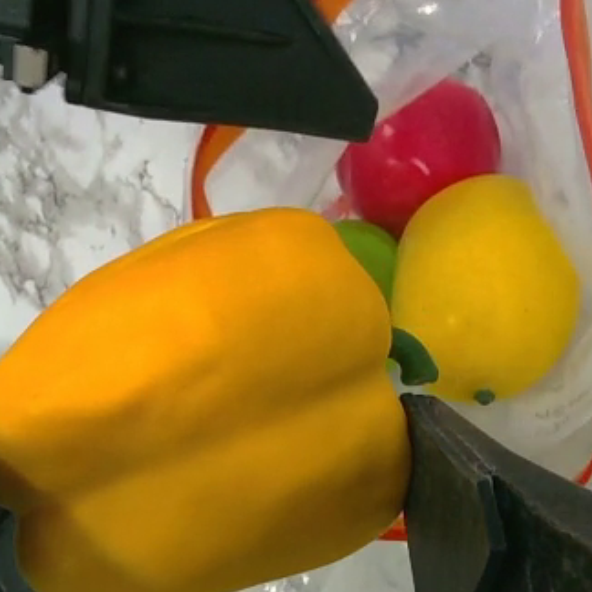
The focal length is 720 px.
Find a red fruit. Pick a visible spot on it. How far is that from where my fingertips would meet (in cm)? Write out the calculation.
Where the fingertips would meet: at (202, 406), depth: about 14.9 cm
Red fruit: at (441, 141), depth: about 31.4 cm
Forward = object depth - fingertip depth = 31.4 - 14.9 = 16.5 cm
Right of the fingertips: about 9.7 cm
Down from the fingertips: about -9.5 cm
Total distance = sqrt(forward^2 + right^2 + down^2) = sqrt(16.5^2 + 9.7^2 + (-9.5)^2) = 21.4 cm
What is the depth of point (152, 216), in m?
0.489
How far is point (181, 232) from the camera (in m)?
0.134
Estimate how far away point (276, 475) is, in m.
0.122
